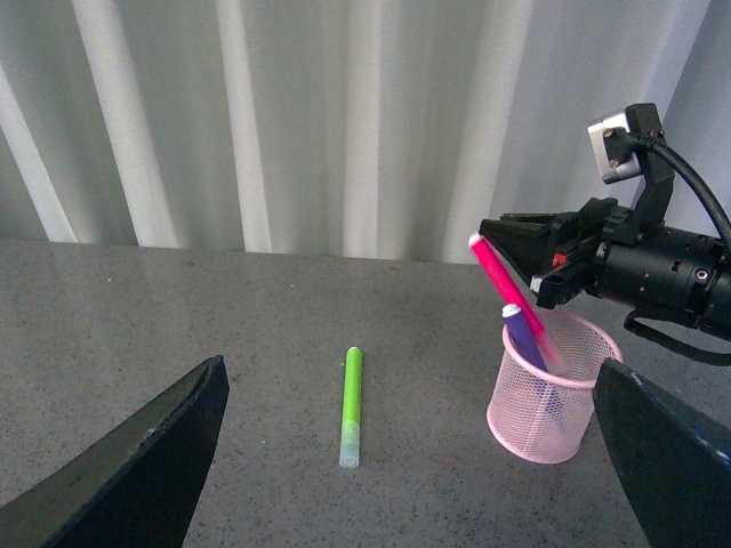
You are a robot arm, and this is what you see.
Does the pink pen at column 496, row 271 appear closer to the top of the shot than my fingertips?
Yes.

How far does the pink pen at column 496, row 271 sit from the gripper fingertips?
About 0.244 meters.

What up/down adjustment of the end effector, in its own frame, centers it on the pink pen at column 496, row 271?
Down by 0.089 meters.

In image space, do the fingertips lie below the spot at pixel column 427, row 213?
Yes.

